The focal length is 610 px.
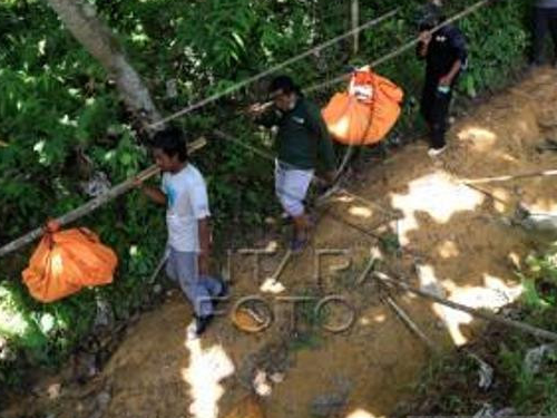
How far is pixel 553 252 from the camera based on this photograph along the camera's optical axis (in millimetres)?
5880

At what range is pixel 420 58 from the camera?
7.06 metres

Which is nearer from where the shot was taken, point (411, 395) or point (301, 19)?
point (411, 395)

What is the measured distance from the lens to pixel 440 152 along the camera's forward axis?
282 inches

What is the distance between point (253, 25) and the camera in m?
6.81

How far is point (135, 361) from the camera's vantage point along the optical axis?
556 cm

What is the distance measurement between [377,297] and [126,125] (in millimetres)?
2939

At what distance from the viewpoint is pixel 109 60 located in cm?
520

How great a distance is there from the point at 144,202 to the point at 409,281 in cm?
268

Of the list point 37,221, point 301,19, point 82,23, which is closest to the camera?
point 82,23

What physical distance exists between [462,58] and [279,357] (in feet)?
12.0

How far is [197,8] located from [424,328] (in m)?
4.20

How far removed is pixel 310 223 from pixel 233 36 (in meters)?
2.17

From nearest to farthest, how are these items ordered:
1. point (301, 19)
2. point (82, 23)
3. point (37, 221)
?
point (82, 23) → point (37, 221) → point (301, 19)

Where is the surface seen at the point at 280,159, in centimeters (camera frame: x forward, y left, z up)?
(561, -1, 46)

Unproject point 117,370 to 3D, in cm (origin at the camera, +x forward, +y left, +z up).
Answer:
(553, 145, -145)

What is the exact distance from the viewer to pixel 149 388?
211 inches

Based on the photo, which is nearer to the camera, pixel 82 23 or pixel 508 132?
pixel 82 23

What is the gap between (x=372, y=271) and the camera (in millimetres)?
5957

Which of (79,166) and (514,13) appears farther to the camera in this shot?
(514,13)

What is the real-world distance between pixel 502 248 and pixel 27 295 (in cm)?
466

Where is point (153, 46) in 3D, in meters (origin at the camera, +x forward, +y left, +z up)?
(6.85, 1.44, 1.87)

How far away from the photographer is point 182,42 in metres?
6.60
